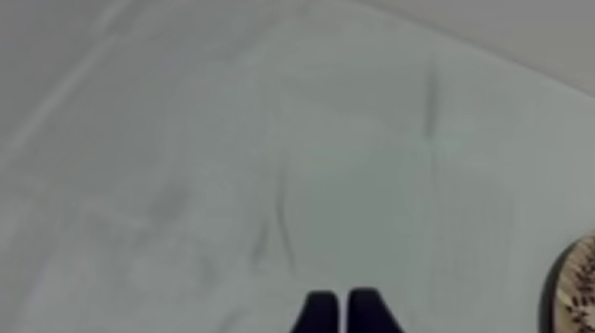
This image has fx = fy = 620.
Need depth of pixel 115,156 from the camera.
Around 41.0 centimeters.
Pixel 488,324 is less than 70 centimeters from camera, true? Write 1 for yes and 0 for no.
1
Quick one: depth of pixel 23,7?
Around 52.3 centimeters.
